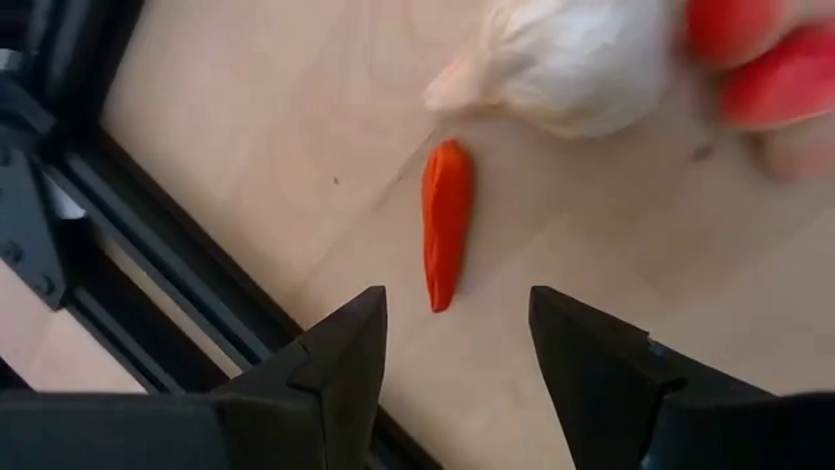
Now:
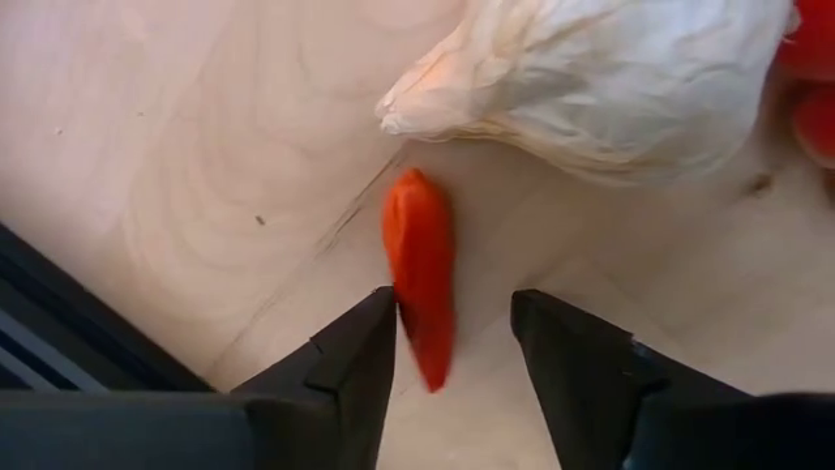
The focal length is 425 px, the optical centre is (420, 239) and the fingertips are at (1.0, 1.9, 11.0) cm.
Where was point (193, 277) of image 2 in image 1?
[285, 226]
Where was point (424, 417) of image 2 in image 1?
[428, 334]
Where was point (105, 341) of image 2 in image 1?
[220, 273]
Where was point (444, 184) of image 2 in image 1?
[470, 151]
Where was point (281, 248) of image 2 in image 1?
[348, 202]
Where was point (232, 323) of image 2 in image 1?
[308, 262]
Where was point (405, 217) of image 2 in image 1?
[437, 177]
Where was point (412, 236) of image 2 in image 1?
[440, 192]
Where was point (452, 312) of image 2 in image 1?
[462, 253]
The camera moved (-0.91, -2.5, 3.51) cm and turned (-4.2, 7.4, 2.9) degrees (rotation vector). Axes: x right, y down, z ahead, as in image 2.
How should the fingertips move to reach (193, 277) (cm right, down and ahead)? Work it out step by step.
In image 1: (285, 226)
Lens distortion: small
Corrected for the turn = (285, 226) rotated by (4.2, -7.4, -2.9) degrees = (220, 202)
Parallax in y = 202 - 277 = -75 px
Pixels from centre = 202 - 239 = -37 px
Depth = (focal length × move down - pixels from centre × move ahead) / parallax = (425 × (-2.5) - (-37) × 3.51) / (-75) = (-1062.5 - (-129.87)) / (-75) = -932.63 / (-75) = 12.4 cm
Right of the camera = (x - centre x) × depth / focal length = (193 - 420) × 12.4 / 425 = -6.6 cm
Down from the camera = (y - centre y) × depth / focal length = (277 - 239) × 12.4 / 425 = 1.1 cm
Offset = (right, down, depth) - fingertips = (-6.6, 1.1, 12.4) - (1.0, 1.9, 11.0) = (-7.6, -0.8, 1.4) cm
Would closing now pinch that exact spot? no
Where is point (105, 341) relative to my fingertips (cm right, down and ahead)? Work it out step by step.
In image 1: (220, 273)
Lens distortion: small
Corrected for the turn = (220, 273) rotated by (4.2, -7.4, -2.9) degrees = (151, 255)
Parallax in y = 255 - 341 = -86 px
Pixels from centre = 255 - 239 = 16 px
Depth = (focal length × move down - pixels from centre × move ahead) / parallax = (425 × (-2.5) - 16 × 3.51) / (-86) = (-1062.5 - 56.16) / (-86) = -1118.66 / (-86) = 13.0 cm
Right of the camera ≈ -9.8 cm
Down from the camera ≈ 3.2 cm
Offset = (right, down, depth) - fingertips = (-9.8, 3.2, 13.0) - (1.0, 1.9, 11.0) = (-10.8, 1.3, 2.0) cm
Would closing now pinch that exact spot? no
